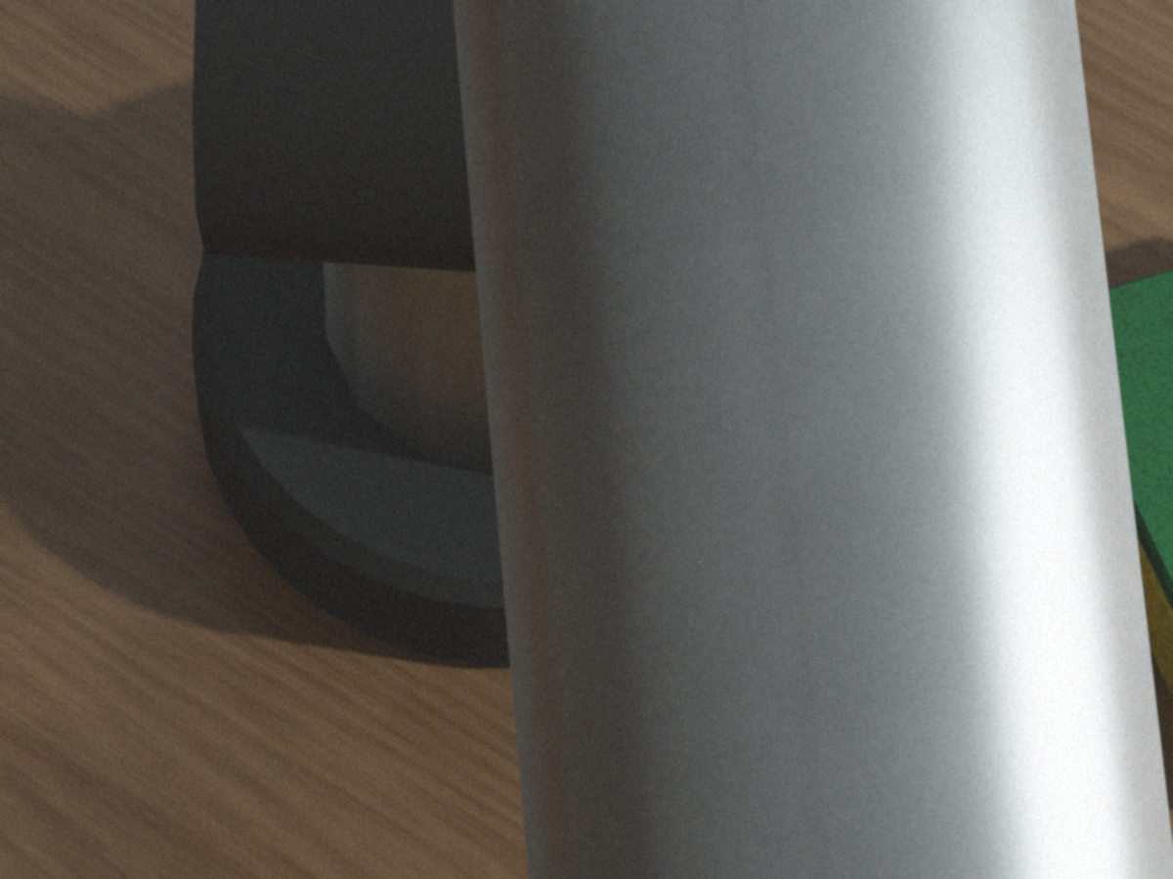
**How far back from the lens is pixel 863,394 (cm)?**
Approximately 45.9 cm.

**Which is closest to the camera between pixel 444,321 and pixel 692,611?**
Pixel 692,611.

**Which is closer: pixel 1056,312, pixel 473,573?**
Pixel 1056,312.

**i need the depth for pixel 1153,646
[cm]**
Approximately 83.0 cm.

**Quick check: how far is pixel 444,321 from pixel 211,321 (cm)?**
Approximately 8.2 cm.

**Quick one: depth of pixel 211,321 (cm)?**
Approximately 82.6 cm.

